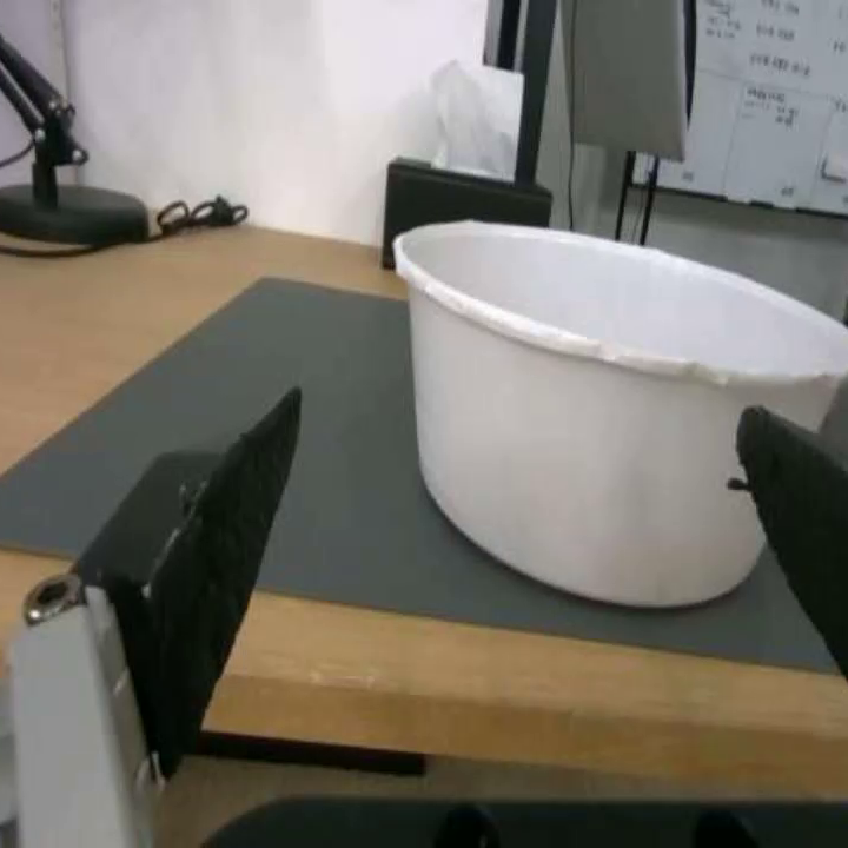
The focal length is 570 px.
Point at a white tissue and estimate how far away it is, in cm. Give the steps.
Location: (475, 95)
Endpoints: (438, 115), (518, 124)
Size in the image = sqrt((518 - 438)**2 + (124 - 115)**2) = 81 px
True size ~ 10.1 cm
Distance = focal length * true size / size in the image = 570 * 10.1 / 81 = 71.1 cm
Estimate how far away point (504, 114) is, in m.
0.711
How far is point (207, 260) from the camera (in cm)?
62.2
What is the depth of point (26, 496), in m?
0.261
